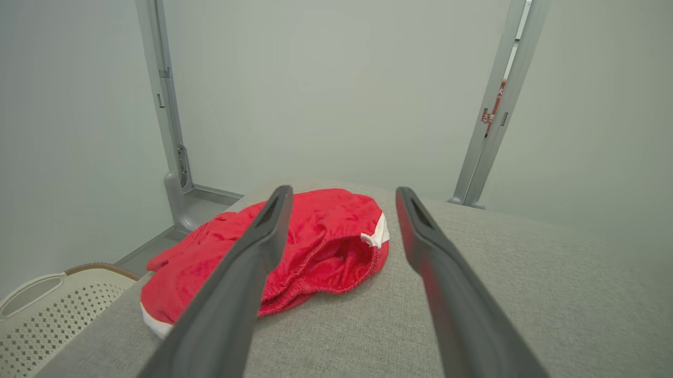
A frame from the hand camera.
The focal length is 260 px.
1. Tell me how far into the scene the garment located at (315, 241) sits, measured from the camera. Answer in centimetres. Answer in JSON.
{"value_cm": 29.2}
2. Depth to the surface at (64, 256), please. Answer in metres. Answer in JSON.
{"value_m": 0.519}
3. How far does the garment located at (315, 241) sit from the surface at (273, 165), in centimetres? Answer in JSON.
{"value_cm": 65.3}
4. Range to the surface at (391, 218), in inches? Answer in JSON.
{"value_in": 15.5}
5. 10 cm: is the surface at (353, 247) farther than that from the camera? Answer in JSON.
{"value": true}
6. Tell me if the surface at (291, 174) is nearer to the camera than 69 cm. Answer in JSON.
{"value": false}
